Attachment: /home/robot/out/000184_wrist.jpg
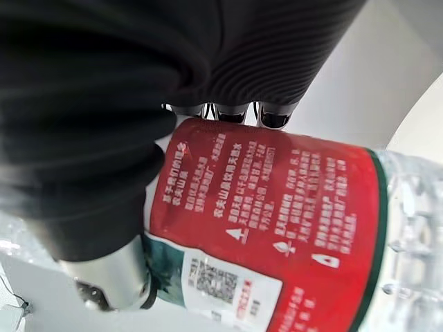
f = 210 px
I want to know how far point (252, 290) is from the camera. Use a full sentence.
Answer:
The depth of point (252, 290) is 6.8 cm.
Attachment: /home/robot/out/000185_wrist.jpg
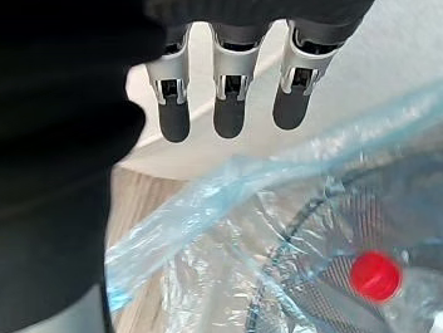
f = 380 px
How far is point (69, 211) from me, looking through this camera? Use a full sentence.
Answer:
The z-distance from the camera to point (69, 211) is 6.1 cm.
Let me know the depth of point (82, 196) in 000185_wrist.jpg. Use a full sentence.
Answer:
Looking through the camera, point (82, 196) in 000185_wrist.jpg is about 6.2 cm away.
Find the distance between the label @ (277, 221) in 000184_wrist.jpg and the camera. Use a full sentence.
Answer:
From the lens, the label @ (277, 221) in 000184_wrist.jpg is about 6.8 cm away.
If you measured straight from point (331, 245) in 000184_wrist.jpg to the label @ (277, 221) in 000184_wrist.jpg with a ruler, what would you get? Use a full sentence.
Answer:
Taking depth into account, point (331, 245) in 000184_wrist.jpg and the label @ (277, 221) in 000184_wrist.jpg are 1.8 cm apart.
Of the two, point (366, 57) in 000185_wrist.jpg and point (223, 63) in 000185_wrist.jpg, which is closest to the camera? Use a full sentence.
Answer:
Of point (223, 63) in 000185_wrist.jpg and point (366, 57) in 000185_wrist.jpg, the one nearer the lens is point (223, 63) in 000185_wrist.jpg.
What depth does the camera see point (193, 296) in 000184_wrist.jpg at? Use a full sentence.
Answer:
Seen from the camera, point (193, 296) in 000184_wrist.jpg lies at a depth of 7.3 cm.
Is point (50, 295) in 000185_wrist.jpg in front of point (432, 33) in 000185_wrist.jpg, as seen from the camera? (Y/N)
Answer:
Y
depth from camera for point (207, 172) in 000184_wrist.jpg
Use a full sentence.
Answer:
The camera sees point (207, 172) in 000184_wrist.jpg at a depth of 7.4 cm.
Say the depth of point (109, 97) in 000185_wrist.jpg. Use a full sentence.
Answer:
Point (109, 97) in 000185_wrist.jpg is at a depth of 6.0 cm.
